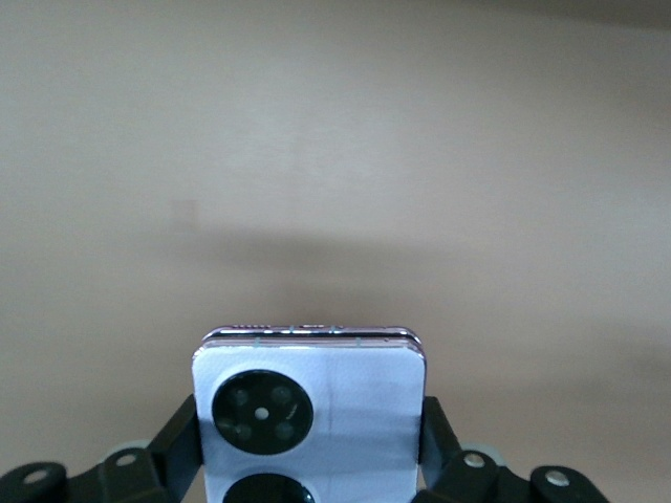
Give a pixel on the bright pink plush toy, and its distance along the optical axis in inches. not visible
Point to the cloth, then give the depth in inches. no cloth visible
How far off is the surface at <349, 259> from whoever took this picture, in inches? 14.9
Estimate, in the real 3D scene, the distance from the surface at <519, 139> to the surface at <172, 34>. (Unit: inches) 12.5
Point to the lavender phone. <309, 419>
